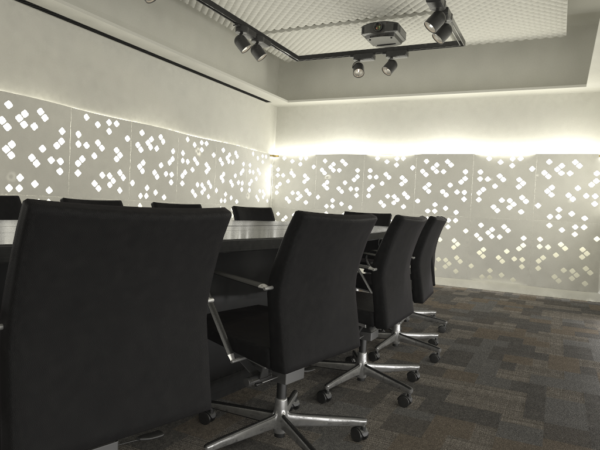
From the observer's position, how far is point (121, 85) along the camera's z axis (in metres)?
4.26

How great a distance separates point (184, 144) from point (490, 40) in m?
3.13

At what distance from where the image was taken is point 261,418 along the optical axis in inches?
66.9

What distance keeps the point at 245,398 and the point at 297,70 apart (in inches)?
201

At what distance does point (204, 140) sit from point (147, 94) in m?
0.83

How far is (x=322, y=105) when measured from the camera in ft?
20.6

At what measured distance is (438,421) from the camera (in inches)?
75.6

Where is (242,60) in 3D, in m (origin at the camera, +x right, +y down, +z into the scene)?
(-0.64, -1.84, 5.81)

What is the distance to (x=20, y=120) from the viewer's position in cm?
349

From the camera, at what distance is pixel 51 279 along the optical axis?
0.86 metres

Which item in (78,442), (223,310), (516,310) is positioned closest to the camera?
(78,442)

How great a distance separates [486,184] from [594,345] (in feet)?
7.84

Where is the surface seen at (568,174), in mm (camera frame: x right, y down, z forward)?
(2570, -480, 4981)

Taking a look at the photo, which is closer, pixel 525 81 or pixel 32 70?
pixel 32 70

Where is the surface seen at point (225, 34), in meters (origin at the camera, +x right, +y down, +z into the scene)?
(-0.79, -2.01, 5.49)

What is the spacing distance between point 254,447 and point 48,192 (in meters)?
2.81

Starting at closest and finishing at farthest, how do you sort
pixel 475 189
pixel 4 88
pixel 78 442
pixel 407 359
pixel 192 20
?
pixel 78 442 → pixel 407 359 → pixel 4 88 → pixel 192 20 → pixel 475 189

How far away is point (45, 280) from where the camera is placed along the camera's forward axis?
33.9 inches

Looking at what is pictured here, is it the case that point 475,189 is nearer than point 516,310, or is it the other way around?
point 516,310

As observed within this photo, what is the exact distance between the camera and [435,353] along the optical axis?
2.69 metres

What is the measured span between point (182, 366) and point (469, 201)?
4785mm

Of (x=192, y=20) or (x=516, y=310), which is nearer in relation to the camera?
(x=516, y=310)

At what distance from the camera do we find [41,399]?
88cm
